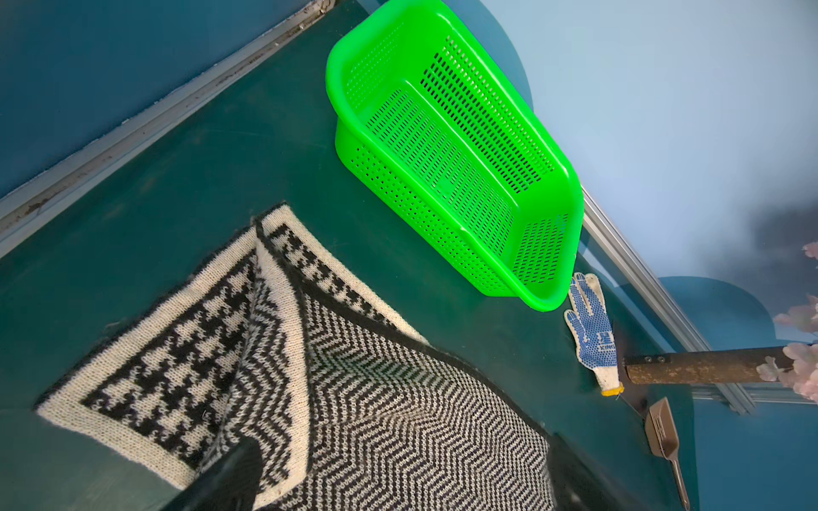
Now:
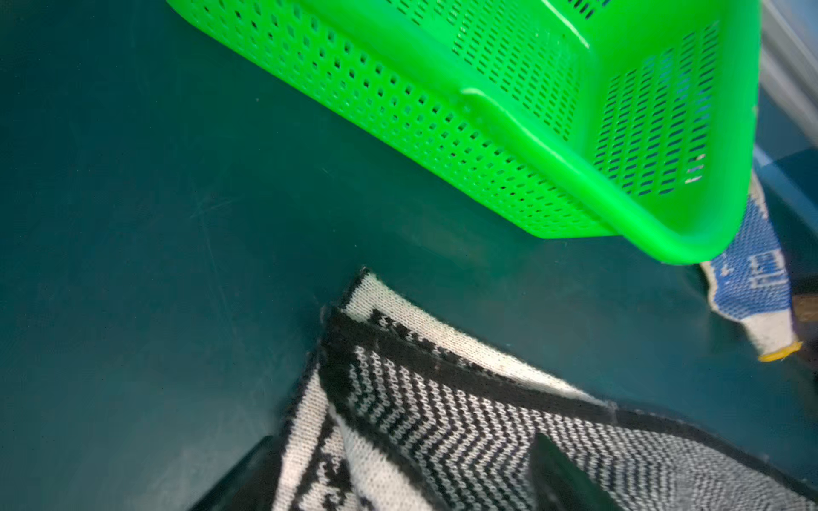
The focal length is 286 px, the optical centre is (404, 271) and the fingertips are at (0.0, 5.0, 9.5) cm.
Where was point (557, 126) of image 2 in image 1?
[498, 241]
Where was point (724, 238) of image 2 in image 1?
[557, 302]
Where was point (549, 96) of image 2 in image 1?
[495, 226]
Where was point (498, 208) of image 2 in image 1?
[466, 276]
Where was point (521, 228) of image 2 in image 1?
[476, 288]
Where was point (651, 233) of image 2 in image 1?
[526, 295]
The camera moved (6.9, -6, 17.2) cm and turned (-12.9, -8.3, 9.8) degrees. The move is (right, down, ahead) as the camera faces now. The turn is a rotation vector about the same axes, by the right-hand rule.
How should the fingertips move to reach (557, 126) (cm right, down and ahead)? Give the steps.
Match in image 1: (498, 241)
Lens distortion: small, but non-square pixels can throw off triangulation
Depth by eye ~ 24.0 cm
Right of the camera ~ 12.9 cm
Down from the camera ~ -11.5 cm
From the fingertips = (right, down, depth) - fingertips = (12.9, -11.5, 24.0) - (0.0, 5.0, 9.5) = (12.9, -16.5, 14.5) cm
Is that point where the fingertips would close? no
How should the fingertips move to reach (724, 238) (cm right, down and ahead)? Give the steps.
Match in image 1: (557, 302)
Lens distortion: small
Without the rotation = (557, 302) rotated by (12.9, 8.3, -9.8) degrees = (615, 204)
Shift in x = 615 - 724 = -109 px
Pixels from centre = 615 - 404 = 211 px
Depth = (focal length * move right - pixels from centre * move ahead) / shift = (286 * 6.9 - 211 * 17.2) / (-109) = (1973.4 - 3629.2) / (-109) = -1655.8 / (-109) = 15.2 cm
Right of the camera = (x - centre x) * depth / focal length = (724 - 404) * 15.2 / 286 = 17.0 cm
Down from the camera = (y - centre y) * depth / focal length = (238 - 271) * 15.2 / 286 = -1.8 cm
From the fingertips = (right, down, depth) - fingertips = (17.0, -1.8, 15.2) - (0.0, 5.0, 9.5) = (17.0, -6.8, 5.7) cm
Is that point where the fingertips would close? no
